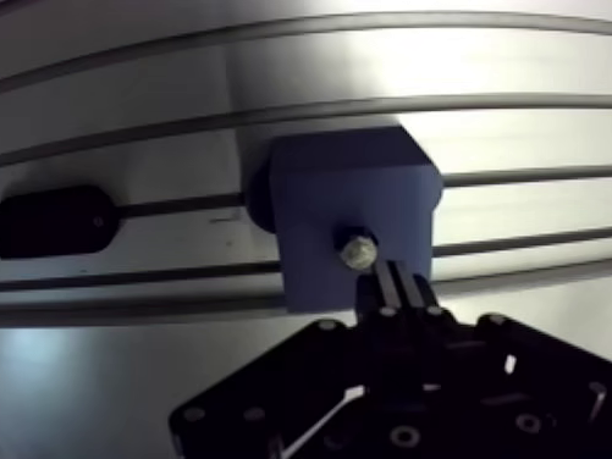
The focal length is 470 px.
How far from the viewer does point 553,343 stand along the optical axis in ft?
0.379

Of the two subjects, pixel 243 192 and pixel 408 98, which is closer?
pixel 408 98

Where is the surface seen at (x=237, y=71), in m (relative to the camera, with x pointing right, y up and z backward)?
(-0.038, 0.089, -0.251)

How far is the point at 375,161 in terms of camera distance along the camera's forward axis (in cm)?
21.3

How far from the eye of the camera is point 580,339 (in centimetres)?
33.1

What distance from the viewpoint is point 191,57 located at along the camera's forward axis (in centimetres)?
24.6

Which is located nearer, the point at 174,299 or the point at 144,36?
the point at 144,36

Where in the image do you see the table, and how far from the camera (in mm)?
(525, 73), 250 mm

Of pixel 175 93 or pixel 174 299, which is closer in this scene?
pixel 175 93

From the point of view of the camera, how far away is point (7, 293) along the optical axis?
0.320 meters

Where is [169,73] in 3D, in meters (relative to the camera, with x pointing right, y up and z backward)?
(-0.078, 0.089, -0.250)

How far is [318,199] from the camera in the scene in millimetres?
211

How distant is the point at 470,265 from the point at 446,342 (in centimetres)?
20.8

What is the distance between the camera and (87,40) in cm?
23.7

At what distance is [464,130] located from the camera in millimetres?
267

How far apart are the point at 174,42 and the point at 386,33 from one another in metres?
0.120

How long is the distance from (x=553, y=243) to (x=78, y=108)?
33.3cm

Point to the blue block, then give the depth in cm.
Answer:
(329, 183), 20.8 cm

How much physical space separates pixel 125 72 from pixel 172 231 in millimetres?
106
